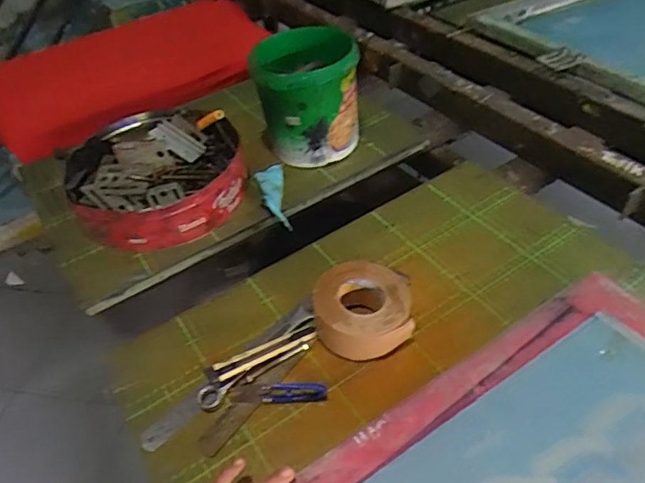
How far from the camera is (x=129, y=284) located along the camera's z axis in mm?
692

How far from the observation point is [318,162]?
83.7 centimetres

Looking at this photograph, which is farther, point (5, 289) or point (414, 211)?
point (5, 289)

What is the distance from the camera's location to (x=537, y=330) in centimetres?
56.6

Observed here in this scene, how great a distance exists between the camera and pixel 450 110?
892mm

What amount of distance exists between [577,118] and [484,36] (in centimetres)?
25.8

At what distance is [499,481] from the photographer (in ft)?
1.51

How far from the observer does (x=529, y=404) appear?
1.665 ft

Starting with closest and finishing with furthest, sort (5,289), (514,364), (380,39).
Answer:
1. (514,364)
2. (380,39)
3. (5,289)

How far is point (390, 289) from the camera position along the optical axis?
0.60 metres

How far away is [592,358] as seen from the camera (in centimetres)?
53.4

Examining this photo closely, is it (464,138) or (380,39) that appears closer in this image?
(464,138)

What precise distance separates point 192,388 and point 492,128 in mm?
597

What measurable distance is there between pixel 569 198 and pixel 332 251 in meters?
0.41

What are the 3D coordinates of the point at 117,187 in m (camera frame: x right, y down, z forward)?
(-0.287, -0.076, 0.745)

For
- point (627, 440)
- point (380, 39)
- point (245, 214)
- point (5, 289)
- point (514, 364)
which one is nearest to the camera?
point (627, 440)

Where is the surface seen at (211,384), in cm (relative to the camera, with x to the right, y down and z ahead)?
(-11.8, 15.3, 56.7)

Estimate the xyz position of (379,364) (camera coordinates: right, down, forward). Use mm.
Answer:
(63, 137, 588)

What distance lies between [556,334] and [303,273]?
0.981 feet

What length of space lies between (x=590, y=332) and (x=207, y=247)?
1.598 ft

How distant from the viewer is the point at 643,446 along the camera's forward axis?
0.47 metres

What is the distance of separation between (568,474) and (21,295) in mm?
1935

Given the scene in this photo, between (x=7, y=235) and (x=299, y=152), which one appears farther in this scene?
(x=7, y=235)
